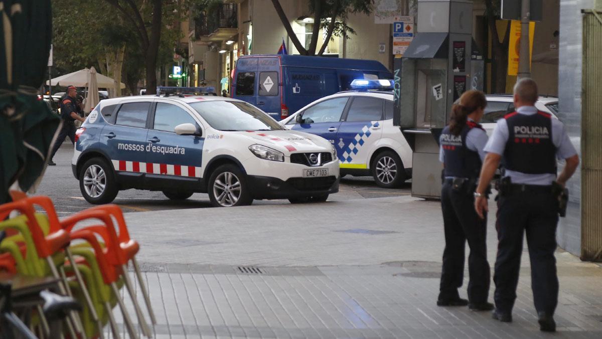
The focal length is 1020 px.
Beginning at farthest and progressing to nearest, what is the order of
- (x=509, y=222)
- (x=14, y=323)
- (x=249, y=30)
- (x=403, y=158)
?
(x=249, y=30) > (x=403, y=158) > (x=509, y=222) > (x=14, y=323)

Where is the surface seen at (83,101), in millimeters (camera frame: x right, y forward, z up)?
(-9704, 45375, 3026)

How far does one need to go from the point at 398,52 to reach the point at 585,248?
14.3 m

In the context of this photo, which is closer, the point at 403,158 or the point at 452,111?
the point at 452,111

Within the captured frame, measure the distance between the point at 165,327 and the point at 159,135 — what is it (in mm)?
8382

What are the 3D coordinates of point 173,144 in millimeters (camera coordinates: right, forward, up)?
(-1845, 14727, 366)

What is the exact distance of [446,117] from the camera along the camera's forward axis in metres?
15.4

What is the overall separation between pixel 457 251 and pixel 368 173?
36.0 ft

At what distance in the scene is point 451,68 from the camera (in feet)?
50.3

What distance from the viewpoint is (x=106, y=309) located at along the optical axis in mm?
4816

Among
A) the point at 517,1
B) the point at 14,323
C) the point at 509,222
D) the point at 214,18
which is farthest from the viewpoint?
the point at 214,18

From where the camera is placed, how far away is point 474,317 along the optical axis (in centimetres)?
733

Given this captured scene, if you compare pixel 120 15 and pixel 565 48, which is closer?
pixel 565 48

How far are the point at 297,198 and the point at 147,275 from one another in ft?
22.0

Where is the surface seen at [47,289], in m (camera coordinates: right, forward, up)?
(-1.07, 4.28, -0.50)

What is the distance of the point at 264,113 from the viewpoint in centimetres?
1594

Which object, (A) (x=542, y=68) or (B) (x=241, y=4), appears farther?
(B) (x=241, y=4)

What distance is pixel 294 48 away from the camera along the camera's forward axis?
40.9 meters

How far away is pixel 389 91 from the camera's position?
19.6 metres

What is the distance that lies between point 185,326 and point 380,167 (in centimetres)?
1189

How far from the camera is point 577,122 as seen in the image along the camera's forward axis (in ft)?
32.6

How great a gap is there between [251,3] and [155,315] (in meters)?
35.3

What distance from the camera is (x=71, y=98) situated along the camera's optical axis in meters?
25.0
